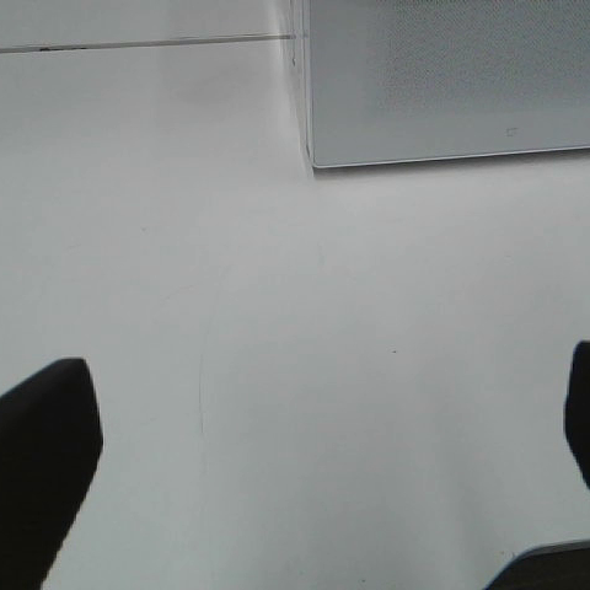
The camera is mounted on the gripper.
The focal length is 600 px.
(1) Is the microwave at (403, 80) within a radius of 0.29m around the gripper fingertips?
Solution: No.
